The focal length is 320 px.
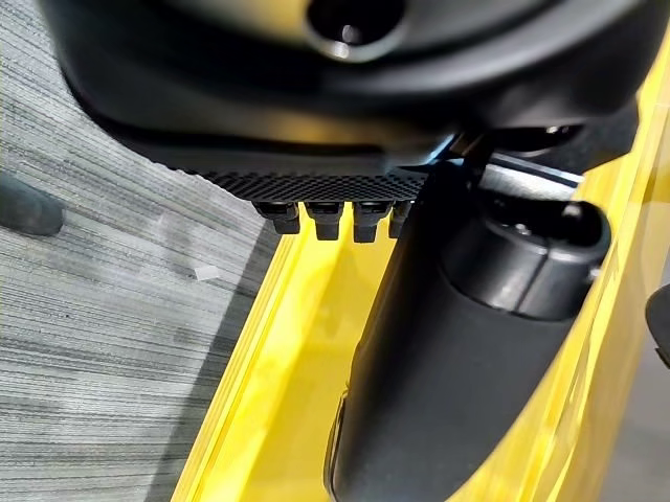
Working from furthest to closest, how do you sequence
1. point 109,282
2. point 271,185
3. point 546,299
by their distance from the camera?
point 109,282
point 271,185
point 546,299

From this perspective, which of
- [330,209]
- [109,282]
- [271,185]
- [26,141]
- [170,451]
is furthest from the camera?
[170,451]

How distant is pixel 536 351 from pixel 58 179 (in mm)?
624

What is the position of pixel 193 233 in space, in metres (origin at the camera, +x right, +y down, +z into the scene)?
(-0.295, -0.056, 0.584)

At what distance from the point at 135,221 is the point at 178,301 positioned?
0.529ft

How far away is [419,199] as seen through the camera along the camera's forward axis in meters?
0.072

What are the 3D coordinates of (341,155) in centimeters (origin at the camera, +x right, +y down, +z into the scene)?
(-0.2, -2.1, 6.1)

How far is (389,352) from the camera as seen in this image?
7.5cm

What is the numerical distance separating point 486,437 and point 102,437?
0.717m

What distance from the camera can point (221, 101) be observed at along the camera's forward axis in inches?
1.91

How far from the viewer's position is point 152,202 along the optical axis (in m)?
0.534

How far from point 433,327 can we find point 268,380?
1.626 ft

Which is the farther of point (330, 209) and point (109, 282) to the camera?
point (109, 282)

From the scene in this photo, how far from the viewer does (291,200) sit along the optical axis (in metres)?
0.103

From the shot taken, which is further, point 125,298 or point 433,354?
point 125,298

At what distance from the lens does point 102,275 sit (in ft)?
1.668

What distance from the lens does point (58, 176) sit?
0.453 m

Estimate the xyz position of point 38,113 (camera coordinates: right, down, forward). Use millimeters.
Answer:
(-437, -209, 427)

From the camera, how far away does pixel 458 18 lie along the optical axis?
0.040m

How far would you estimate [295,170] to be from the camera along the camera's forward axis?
2.70 inches

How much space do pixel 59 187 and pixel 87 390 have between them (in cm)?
33.1

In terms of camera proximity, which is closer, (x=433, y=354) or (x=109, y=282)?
(x=433, y=354)

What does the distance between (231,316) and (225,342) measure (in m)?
0.057
